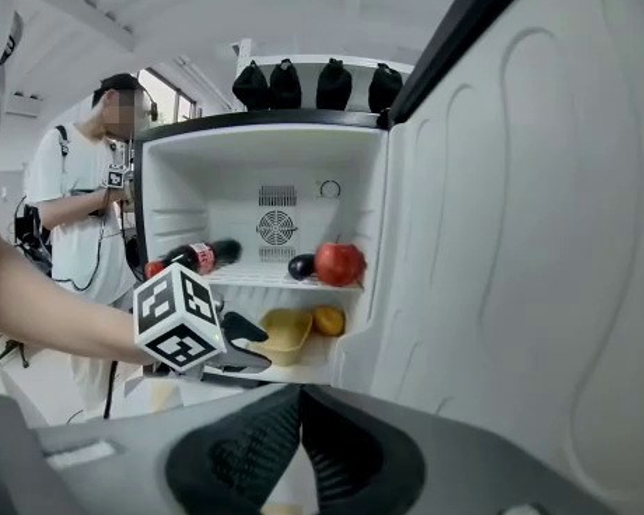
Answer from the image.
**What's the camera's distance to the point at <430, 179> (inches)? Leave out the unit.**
6.3

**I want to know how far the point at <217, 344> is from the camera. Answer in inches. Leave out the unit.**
7.3

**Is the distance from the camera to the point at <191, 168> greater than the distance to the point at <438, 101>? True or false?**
true

